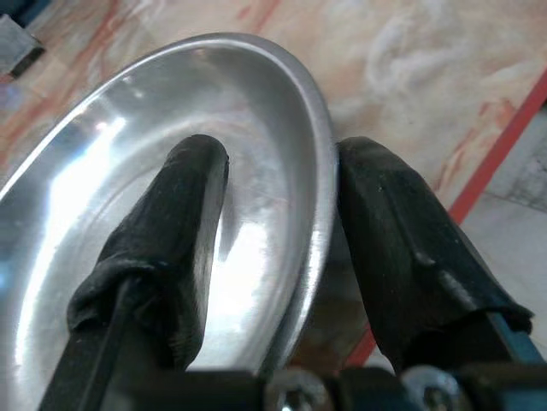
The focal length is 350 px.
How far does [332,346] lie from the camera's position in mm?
97

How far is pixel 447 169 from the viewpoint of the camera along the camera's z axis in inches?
4.32

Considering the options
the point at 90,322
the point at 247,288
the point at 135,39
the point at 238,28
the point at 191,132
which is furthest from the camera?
the point at 135,39

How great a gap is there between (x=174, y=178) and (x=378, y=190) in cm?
4.1

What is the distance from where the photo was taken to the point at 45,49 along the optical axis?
0.464m

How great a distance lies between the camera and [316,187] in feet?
0.268

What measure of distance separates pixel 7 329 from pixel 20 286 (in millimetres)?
21

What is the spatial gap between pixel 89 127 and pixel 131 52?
6.18 inches

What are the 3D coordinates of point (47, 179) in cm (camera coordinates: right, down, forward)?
(-12.1, -1.1, 18.5)

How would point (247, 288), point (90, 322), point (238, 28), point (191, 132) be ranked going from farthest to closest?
point (238, 28) > point (191, 132) > point (247, 288) > point (90, 322)

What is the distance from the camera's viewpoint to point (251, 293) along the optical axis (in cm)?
11.3

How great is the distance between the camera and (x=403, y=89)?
5.33 inches

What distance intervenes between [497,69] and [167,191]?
122 mm

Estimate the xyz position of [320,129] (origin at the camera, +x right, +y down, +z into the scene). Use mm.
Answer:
(13, -19, 93)

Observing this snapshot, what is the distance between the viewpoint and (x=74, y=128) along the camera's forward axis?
0.607 ft

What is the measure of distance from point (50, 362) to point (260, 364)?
122 millimetres

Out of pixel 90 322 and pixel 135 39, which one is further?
pixel 135 39

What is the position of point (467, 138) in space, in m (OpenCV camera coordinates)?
(0.065, -0.020, 0.112)

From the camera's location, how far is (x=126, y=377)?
0.180ft

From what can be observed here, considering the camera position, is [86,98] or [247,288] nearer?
[247,288]

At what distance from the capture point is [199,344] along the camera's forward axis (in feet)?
0.232

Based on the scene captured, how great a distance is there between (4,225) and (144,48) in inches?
7.70
